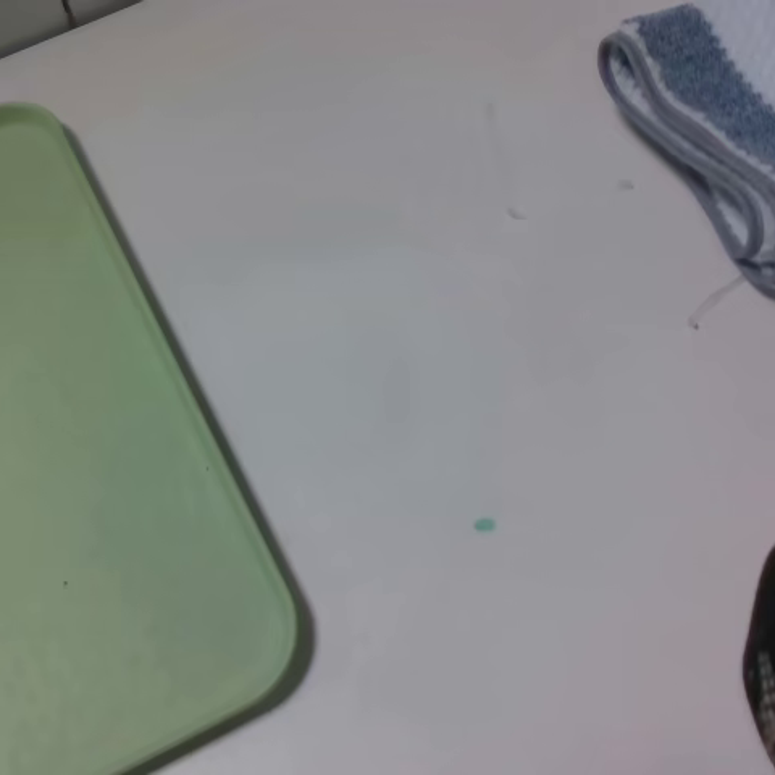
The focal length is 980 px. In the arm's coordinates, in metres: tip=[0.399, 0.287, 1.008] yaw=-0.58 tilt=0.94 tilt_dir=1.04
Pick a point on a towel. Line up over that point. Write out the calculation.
Towel: pixel (709, 76)
Going straight down, the gripper lands: below the image
Gap right in the image ≈ 0.183 m
Gap up in the image ≈ 0.339 m
Image right, in the arm's axes = (cos(yaw), sin(yaw)) = (cos(-0.58), sin(-0.58)) = (0.836, -0.548)
Image up, in the arm's axes = (-sin(yaw), cos(yaw)) = (0.548, 0.836)
Move = gap right × image right + gap up × image up = 0.183 × (0.836, -0.548) + 0.339 × (0.548, 0.836) = (0.339, 0.183) m
Goal = tip + move = (0.399, 0.287) + (0.339, 0.183) = (0.738, 0.470) m
Length of the move = √(0.339² + 0.183²) = 0.385 m
Lined up to begin with (within 0.02 m)? 0.385 ≥ 0.02, so no
